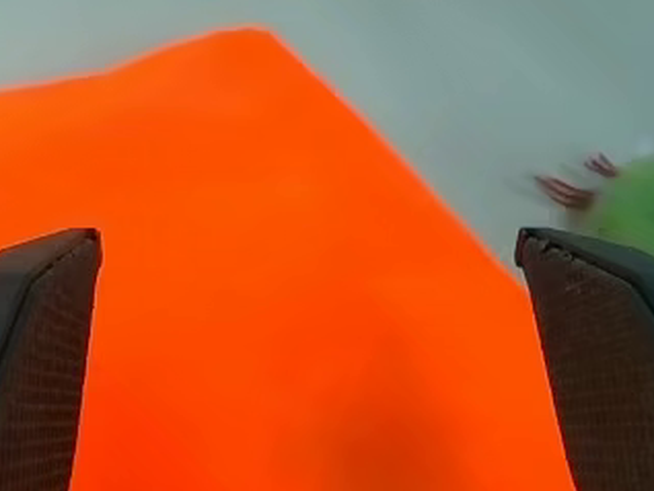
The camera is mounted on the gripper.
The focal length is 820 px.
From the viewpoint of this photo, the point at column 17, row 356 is 69 millimeters away.
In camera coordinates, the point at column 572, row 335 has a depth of 94 millimeters.
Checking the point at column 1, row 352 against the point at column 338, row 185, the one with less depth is the point at column 1, row 352.
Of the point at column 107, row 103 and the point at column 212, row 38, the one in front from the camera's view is the point at column 107, row 103.
